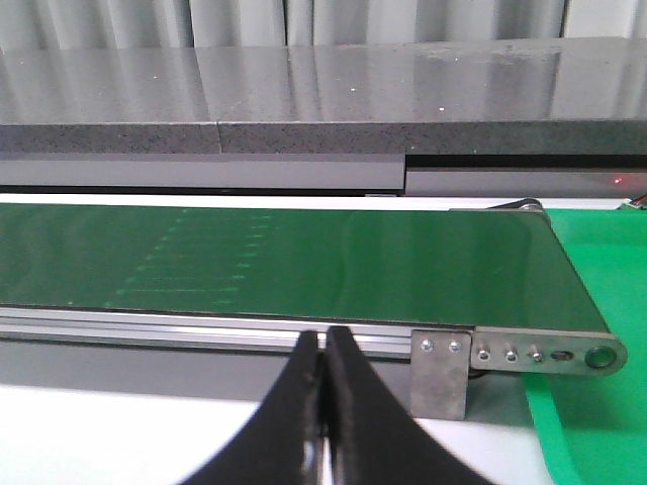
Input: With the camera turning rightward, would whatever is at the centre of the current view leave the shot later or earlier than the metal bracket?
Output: earlier
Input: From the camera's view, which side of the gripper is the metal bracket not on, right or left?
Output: left
